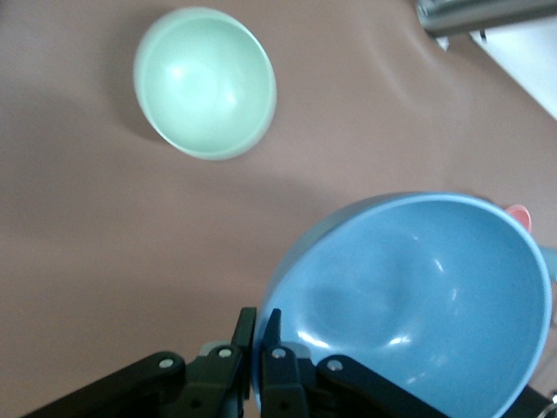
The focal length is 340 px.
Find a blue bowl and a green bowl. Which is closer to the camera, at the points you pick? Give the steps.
Blue bowl: at (424, 286), depth ~ 18.9 cm
Green bowl: at (205, 84), depth ~ 36.7 cm
Depths: 18.9 < 36.7
Closer: blue bowl
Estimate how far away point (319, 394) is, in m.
0.11
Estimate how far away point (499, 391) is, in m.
0.17
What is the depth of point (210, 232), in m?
0.43
